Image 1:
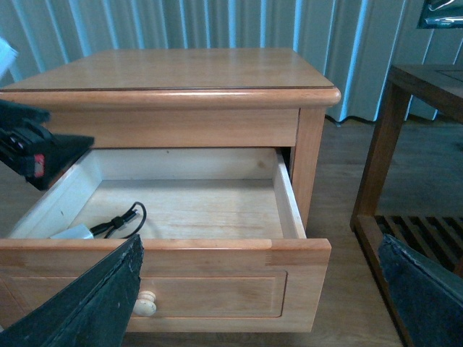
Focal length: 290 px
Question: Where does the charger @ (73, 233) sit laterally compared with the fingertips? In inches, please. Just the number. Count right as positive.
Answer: -9.0

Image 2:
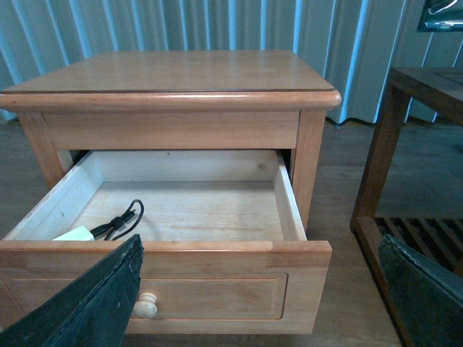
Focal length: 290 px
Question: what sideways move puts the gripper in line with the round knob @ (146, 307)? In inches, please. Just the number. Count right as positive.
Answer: -3.7

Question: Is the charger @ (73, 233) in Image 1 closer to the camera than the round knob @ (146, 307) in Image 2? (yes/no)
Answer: no

